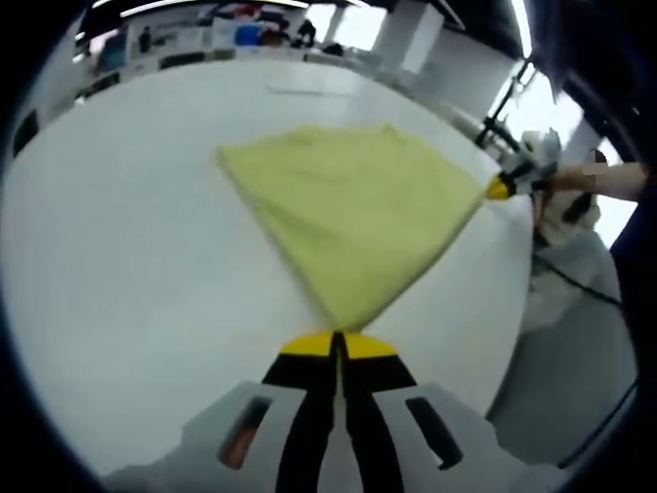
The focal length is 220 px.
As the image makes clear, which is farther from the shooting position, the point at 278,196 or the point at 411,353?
the point at 278,196

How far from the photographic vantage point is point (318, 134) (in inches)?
10.29

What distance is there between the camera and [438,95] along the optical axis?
354.1 cm

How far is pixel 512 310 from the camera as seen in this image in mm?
187

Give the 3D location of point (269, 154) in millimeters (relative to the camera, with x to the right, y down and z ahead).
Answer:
(-69, -90, 206)

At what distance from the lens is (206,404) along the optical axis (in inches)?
3.02

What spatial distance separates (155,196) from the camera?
14.2 cm

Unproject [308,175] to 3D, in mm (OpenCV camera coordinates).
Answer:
(-27, -63, 201)

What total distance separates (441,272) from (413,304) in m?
0.054

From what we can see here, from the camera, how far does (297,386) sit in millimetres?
66

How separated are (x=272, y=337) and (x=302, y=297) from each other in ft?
0.108

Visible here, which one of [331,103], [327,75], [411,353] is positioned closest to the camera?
[411,353]

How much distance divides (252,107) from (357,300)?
1.128 ft

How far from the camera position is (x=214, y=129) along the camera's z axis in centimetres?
22.6

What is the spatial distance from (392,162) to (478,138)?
982mm

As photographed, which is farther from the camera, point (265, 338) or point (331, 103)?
point (331, 103)

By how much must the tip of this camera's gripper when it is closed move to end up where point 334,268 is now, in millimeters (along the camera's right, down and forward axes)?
(1, -32, 25)

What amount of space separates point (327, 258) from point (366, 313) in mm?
47

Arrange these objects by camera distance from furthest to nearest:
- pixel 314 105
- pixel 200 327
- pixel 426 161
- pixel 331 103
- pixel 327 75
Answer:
pixel 327 75
pixel 331 103
pixel 314 105
pixel 426 161
pixel 200 327

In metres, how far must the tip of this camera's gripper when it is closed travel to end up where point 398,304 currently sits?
0.057

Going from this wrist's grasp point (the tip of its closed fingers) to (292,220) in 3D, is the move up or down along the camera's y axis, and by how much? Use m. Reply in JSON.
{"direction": "up", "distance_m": 0.067}

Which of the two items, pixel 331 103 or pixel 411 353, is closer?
pixel 411 353

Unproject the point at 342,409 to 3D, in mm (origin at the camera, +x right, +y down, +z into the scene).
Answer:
(3, 95, 97)

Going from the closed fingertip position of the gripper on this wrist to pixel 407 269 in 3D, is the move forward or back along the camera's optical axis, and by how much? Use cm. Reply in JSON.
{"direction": "forward", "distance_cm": 4.4}

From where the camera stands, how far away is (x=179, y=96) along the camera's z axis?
0.283 metres

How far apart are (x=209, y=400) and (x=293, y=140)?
0.844 feet

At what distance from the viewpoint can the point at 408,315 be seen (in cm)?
14.9
